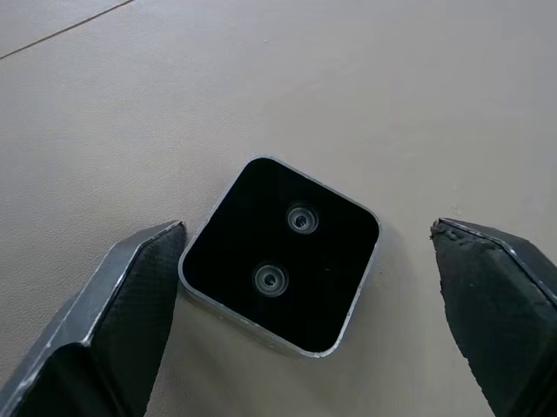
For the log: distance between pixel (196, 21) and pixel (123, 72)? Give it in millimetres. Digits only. 47
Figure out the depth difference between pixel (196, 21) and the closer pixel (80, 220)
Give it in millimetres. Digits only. 52
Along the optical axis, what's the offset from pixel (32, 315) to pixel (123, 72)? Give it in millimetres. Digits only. 44
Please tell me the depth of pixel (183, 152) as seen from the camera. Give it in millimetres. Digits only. 127
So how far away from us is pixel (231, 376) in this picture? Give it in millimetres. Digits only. 97
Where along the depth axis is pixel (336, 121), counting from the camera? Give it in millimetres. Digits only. 150
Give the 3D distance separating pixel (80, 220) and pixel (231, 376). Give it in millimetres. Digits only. 67
